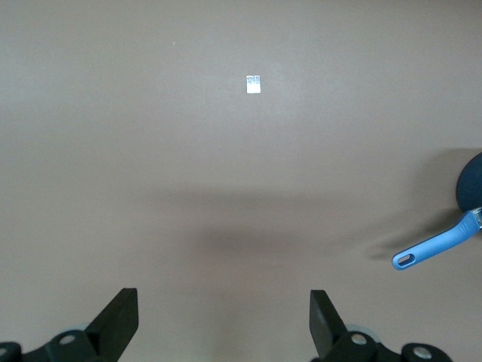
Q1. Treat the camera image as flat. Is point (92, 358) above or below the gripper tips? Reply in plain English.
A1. In the camera image, point (92, 358) is below the gripper tips.

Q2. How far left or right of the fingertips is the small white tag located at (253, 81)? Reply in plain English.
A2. The lateral move that lines the hand up with the small white tag located at (253, 81) is 1.1 in right.

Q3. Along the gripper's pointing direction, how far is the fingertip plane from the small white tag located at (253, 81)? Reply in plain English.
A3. Moving straight along its axis, the tool tip reaches the level of the small white tag located at (253, 81) after 15.2 in.

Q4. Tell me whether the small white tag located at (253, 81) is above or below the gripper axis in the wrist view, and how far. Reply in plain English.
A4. In the gripper's frame, the small white tag located at (253, 81) sits relative to its pointing line, up or down, at 8.5 in up.

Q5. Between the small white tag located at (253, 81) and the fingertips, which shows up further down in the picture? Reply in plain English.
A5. In the picture, the fingertips appear further down.

